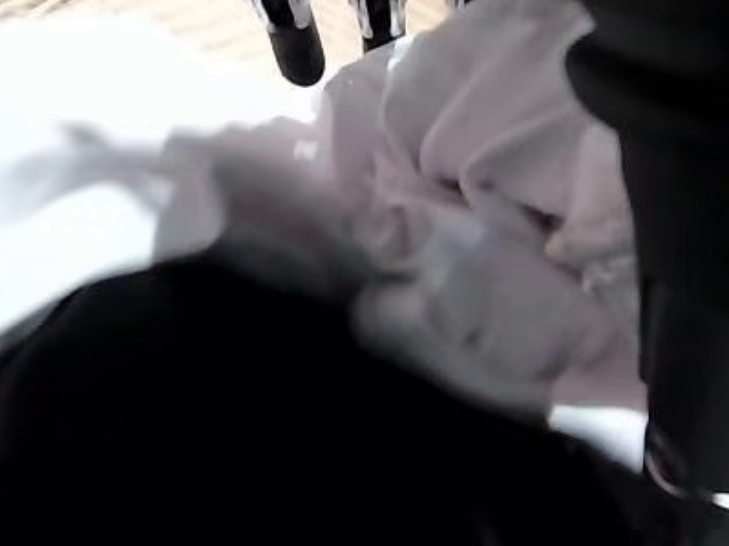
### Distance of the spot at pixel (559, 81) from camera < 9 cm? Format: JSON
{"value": false}

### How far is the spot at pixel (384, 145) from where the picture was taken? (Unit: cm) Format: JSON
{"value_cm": 15.7}

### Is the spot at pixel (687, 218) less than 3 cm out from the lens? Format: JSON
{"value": false}

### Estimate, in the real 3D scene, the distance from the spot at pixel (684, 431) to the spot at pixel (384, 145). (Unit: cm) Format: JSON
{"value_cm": 10.4}

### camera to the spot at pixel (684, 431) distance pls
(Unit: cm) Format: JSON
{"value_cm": 8.0}

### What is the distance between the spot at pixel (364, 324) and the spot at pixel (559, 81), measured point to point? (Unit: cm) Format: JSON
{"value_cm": 7.3}

